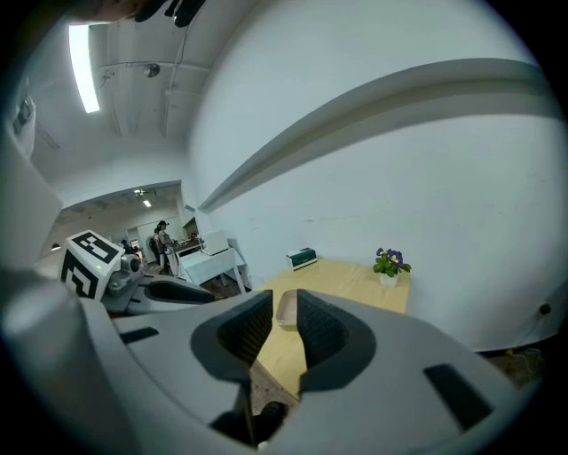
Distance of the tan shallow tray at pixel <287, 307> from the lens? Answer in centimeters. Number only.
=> 41.8
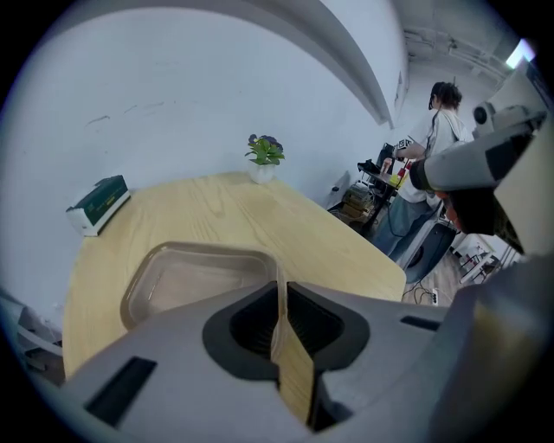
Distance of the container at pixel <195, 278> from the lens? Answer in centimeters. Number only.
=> 14.4
